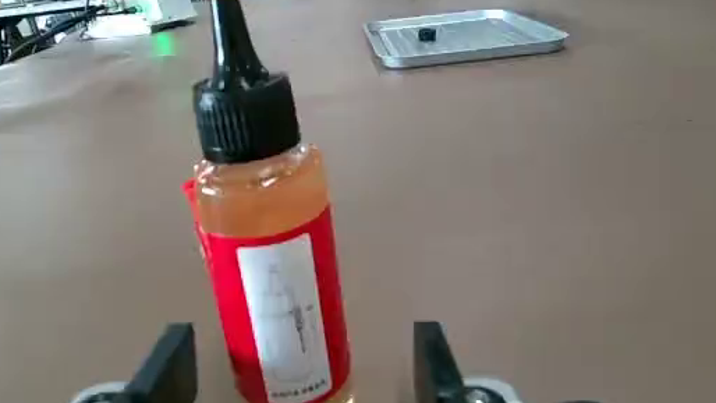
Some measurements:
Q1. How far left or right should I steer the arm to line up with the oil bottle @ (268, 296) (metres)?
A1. For the fingers to line up with the oil bottle @ (268, 296), the hand should shift 0.007 m left.

